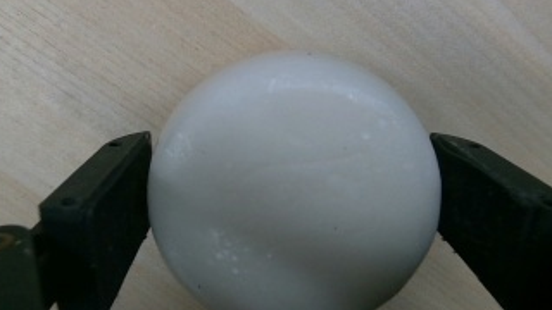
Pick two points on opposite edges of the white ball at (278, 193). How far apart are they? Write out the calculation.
Actual size ≈ 6.1 cm
Endpoints: (149, 193), (439, 193)
Size in the image = 439 - 149 = 290 px
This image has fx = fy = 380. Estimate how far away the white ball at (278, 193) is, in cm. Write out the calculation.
Distance = focal length · actual size / size in the image = 380 · 6.1 / 290 = 8.0 cm
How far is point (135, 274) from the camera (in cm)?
12.0
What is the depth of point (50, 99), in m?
0.112
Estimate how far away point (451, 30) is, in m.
0.111
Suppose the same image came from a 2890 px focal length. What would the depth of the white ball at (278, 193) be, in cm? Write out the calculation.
Distance = focal length · actual size / size in the image = 2890 · 6.1 / 290 = 60.8 cm
